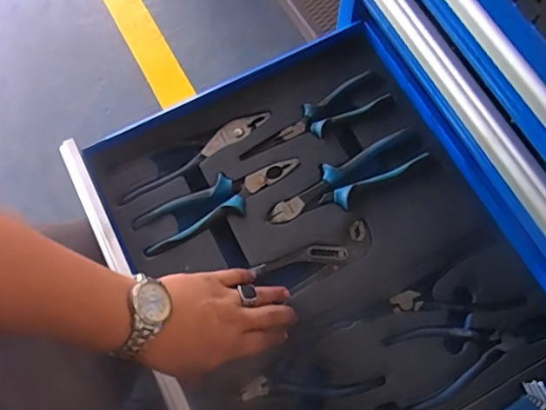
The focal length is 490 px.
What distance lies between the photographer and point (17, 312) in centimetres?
34.5

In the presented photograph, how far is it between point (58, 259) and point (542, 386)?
18.50 inches

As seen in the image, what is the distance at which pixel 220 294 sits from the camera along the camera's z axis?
45.8 cm

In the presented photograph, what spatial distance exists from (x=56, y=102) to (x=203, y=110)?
1082 millimetres

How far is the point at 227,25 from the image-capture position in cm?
160.8

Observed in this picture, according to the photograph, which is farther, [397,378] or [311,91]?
[311,91]

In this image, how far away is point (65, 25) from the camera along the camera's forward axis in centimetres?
162.4

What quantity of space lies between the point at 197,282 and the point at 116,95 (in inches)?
46.22

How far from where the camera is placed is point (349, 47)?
61.5 centimetres

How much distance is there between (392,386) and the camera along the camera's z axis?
0.497 meters

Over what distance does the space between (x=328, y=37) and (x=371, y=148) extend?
0.158m

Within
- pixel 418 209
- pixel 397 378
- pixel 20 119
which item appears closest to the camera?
pixel 397 378

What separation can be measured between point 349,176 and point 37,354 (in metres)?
0.364

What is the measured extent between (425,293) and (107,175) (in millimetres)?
386

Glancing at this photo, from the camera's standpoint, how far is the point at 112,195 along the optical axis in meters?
0.572

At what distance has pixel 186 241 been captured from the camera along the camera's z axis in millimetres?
553

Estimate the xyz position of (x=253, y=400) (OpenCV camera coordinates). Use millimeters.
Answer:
(-20, 198, 498)

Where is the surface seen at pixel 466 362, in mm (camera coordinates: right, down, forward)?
(199, 162, 504)

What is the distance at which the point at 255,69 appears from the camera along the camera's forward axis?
0.609 m

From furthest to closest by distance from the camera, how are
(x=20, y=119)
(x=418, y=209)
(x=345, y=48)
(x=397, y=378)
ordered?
(x=20, y=119) → (x=345, y=48) → (x=418, y=209) → (x=397, y=378)

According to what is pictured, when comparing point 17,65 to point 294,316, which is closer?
point 294,316

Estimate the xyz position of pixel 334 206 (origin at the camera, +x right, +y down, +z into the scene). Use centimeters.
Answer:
(7.0, 0.1, 55.9)

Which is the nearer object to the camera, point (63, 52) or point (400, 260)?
point (400, 260)
